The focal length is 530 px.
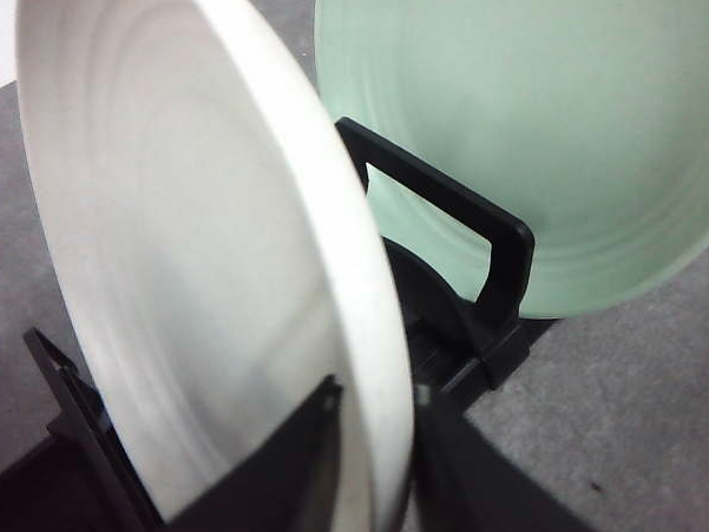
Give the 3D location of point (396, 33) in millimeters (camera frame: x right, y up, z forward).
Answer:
(21, 114, 262)

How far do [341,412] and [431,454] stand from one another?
27 millimetres

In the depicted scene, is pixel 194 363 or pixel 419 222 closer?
pixel 194 363

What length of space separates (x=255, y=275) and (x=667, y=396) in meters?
0.176

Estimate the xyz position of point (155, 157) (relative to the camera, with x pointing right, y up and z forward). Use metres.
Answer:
(-0.067, 0.036, 0.183)

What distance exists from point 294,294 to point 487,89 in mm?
147

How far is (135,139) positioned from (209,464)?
0.119 metres

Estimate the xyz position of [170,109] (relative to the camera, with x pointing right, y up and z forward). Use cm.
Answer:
(-5.5, 4.7, 16.4)

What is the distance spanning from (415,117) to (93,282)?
17.1 centimetres

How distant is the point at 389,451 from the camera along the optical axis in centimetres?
9.1

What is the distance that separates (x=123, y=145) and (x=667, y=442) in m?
0.235

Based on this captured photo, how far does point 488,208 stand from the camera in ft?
0.629

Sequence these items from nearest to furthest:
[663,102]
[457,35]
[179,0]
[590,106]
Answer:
[179,0], [663,102], [590,106], [457,35]

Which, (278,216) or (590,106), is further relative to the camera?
(590,106)

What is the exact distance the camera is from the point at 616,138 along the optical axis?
0.641ft

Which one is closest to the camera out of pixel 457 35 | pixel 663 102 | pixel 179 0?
pixel 179 0

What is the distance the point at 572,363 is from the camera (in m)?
0.234

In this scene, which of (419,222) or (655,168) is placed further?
(419,222)

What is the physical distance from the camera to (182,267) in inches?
7.57

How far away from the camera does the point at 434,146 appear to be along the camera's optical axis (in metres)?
0.268

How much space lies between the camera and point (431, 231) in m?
0.255

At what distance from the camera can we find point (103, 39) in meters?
0.172

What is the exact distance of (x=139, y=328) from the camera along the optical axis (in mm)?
239
